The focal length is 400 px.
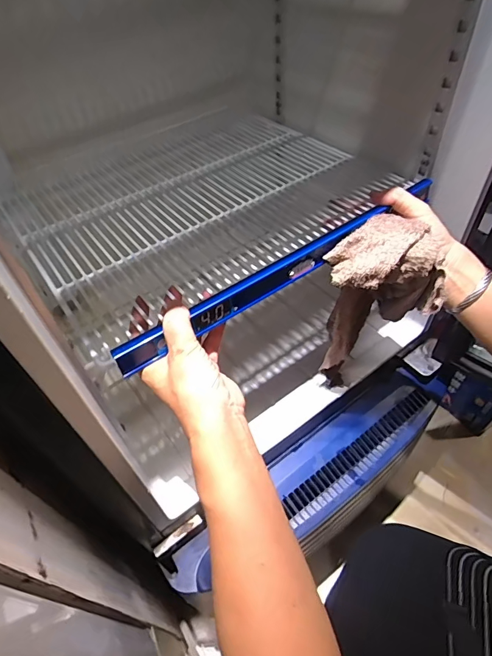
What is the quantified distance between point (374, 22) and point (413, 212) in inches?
8.95

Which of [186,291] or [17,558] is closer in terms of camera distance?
[17,558]

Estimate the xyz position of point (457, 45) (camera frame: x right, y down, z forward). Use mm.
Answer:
(211, -283, 395)

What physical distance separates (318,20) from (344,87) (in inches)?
3.23

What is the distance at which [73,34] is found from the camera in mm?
497

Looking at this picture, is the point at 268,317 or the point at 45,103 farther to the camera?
the point at 268,317

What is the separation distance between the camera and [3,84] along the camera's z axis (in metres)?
0.473

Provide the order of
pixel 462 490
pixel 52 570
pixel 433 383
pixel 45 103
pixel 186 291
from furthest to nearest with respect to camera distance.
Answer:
pixel 462 490 → pixel 433 383 → pixel 45 103 → pixel 186 291 → pixel 52 570

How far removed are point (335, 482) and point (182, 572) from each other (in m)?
0.228

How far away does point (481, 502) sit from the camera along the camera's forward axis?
812 mm

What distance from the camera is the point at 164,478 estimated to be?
1.640ft

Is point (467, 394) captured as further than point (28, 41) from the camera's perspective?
Yes

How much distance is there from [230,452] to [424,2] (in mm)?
466

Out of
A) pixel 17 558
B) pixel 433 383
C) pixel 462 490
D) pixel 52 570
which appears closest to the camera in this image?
pixel 17 558

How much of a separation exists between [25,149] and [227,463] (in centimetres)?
48.4

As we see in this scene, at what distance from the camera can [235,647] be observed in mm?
255

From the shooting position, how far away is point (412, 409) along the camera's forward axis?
61.4 cm

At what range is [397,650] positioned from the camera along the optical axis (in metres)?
0.456

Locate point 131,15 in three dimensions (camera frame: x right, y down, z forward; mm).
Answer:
(-151, -413, 523)

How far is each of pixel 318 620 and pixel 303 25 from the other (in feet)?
2.114

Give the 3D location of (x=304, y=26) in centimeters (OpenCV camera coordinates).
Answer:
(7.7, -39.3, 51.6)

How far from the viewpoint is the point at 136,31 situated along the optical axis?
1.755 feet

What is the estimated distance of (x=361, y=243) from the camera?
1.290ft
